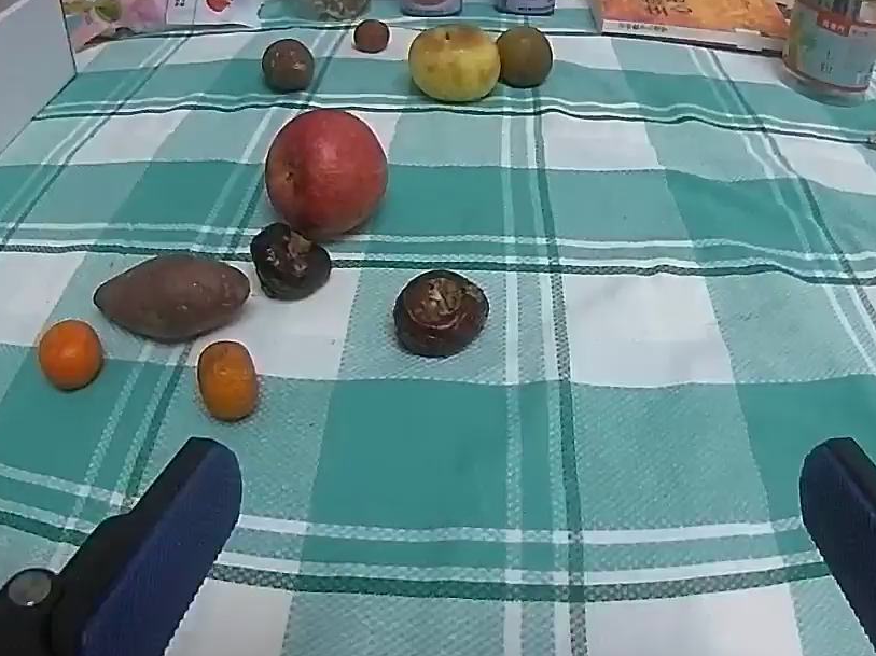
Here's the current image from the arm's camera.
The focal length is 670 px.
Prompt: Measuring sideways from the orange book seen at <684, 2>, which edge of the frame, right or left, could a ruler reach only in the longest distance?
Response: left

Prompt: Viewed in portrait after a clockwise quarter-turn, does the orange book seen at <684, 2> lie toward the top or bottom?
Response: bottom

